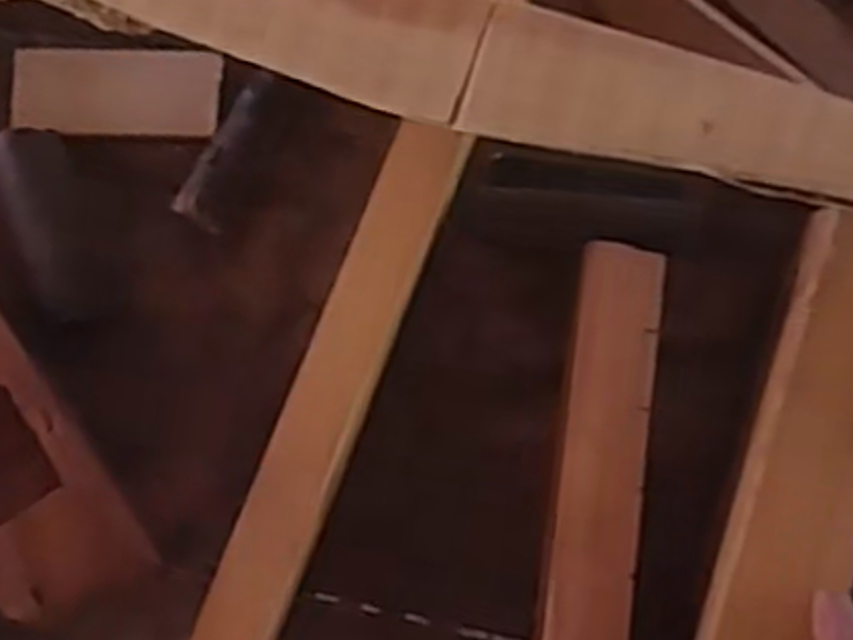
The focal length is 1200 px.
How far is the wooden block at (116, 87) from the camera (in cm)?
62.0
